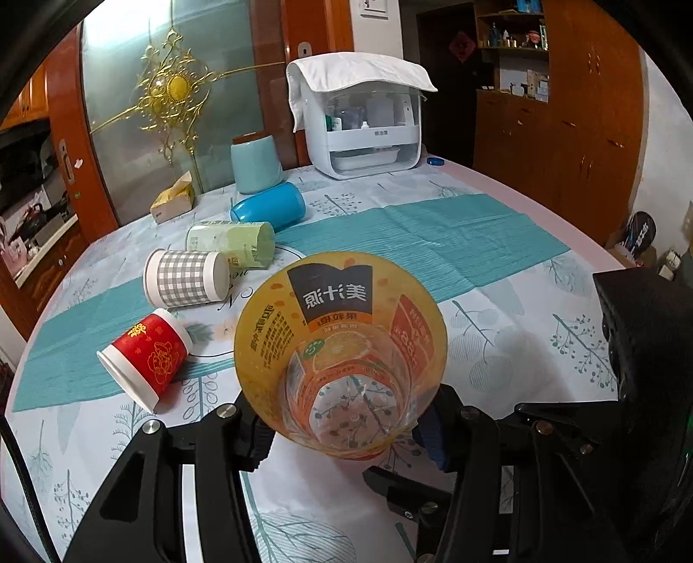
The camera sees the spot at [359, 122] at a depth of 0.487m.
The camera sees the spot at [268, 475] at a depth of 0.145m.
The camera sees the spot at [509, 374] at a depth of 0.187m.
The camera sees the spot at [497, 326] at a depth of 0.226m.
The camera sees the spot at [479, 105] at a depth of 1.569m.
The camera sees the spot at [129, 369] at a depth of 0.147m.
